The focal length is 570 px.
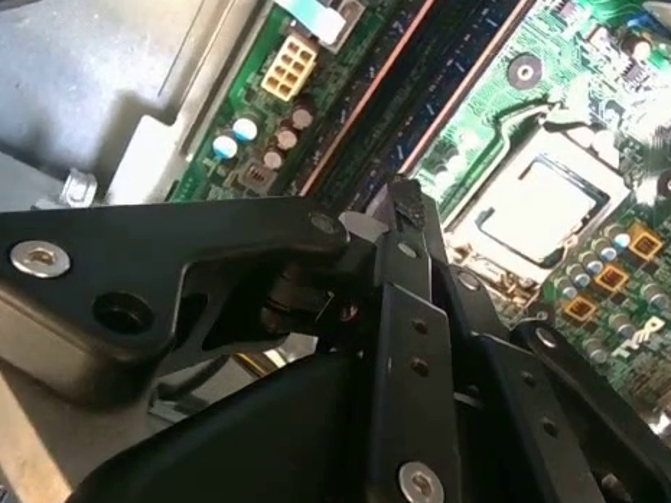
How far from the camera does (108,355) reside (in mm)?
66

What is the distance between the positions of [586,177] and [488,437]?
14.5 centimetres

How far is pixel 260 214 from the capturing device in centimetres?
10.5

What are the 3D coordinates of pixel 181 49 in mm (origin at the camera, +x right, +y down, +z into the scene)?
(-54, -71, 204)

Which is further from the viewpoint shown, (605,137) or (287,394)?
(605,137)

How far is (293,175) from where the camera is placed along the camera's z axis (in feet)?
0.655

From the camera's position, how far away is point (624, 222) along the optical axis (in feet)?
0.699

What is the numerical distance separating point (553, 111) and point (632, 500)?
0.455ft

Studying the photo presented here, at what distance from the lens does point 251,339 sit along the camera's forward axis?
0.105 metres

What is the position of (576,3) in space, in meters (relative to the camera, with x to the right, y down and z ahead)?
(0.077, -0.079, 0.173)

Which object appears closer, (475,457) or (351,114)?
(475,457)

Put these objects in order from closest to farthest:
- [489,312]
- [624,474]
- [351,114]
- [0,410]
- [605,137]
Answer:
[0,410]
[624,474]
[489,312]
[351,114]
[605,137]

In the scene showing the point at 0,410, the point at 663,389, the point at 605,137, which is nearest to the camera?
the point at 0,410

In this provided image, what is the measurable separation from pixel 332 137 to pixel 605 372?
0.175 metres

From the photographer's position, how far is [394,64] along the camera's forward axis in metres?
0.180

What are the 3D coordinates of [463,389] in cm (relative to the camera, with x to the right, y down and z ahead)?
(2.2, 2.4, 9.7)

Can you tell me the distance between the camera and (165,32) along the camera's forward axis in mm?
201

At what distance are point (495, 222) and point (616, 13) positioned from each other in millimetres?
81

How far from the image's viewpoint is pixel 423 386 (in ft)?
0.256

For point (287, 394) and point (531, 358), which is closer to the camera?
point (287, 394)

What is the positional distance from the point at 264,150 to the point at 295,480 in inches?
5.68

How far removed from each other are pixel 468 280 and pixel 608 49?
0.110 metres

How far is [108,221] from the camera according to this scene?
8.5 cm
